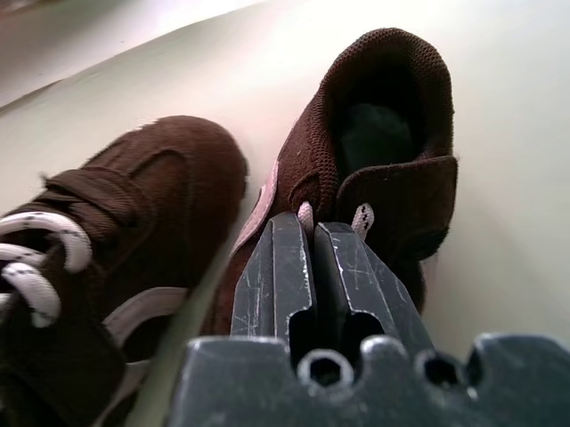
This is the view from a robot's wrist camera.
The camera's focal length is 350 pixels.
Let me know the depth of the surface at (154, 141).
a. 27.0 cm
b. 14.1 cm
b. 14.1 cm
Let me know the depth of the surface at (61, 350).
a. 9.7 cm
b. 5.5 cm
a. 9.7 cm
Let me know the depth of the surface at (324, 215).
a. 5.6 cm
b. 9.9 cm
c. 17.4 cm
b. 9.9 cm
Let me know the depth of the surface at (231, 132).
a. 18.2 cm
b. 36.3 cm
a. 18.2 cm
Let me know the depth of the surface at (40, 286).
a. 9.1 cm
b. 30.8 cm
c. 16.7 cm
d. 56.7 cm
a. 9.1 cm
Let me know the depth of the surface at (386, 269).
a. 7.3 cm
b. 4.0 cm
a. 7.3 cm
